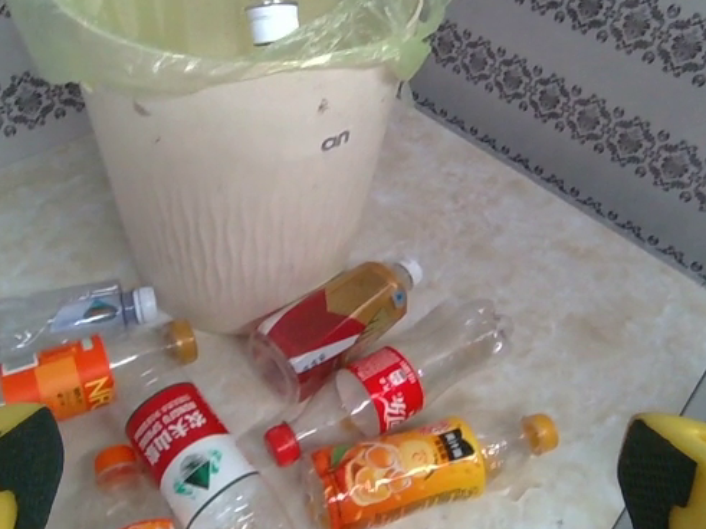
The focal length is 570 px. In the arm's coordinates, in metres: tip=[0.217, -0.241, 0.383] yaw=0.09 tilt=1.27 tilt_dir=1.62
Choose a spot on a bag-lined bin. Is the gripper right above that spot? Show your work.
Bag-lined bin: at (246, 199)
Where the gripper would land: below the image
Gap right in the image ≈ -0.043 m
Gap up in the image ≈ 0.256 m
Image right, in the arm's axes = (cos(yaw), sin(yaw)) = (cos(0.09), sin(0.09)) = (0.996, 0.090)
Image up, in the arm's axes = (-sin(yaw), cos(yaw)) = (-0.090, 0.996)
Move = gap right * image right + gap up * image up = -0.043 * (0.996, 0.090) + 0.256 * (-0.090, 0.996) = (-0.066, 0.251) m
New position = tip + move = (0.217, -0.241) + (-0.066, 0.251) = (0.151, 0.010) m
Distance to move = sqrt((-0.066)^2 + 0.251^2) = 0.260 m
Lined up (within 0.02 m)? 0.260 >= 0.02, so no
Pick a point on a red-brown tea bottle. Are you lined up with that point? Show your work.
Red-brown tea bottle: at (324, 319)
Where the gripper would land: below the image
Gap right in the image ≈ 0.025 m
Gap up in the image ≈ 0.253 m
Image right, in the arm's axes = (cos(yaw), sin(yaw)) = (cos(0.09), sin(0.09)) = (0.996, 0.090)
Image up, in the arm's axes = (-sin(yaw), cos(yaw)) = (-0.090, 0.996)
Move = gap right * image right + gap up * image up = 0.025 * (0.996, 0.090) + 0.253 * (-0.090, 0.996) = (0.002, 0.254) m
New position = tip + move = (0.217, -0.241) + (0.002, 0.254) = (0.219, 0.013) m
Distance to move = sqrt(0.002^2 + 0.254^2) = 0.254 m
Lined up (within 0.02 m)? 0.254 >= 0.02, so no
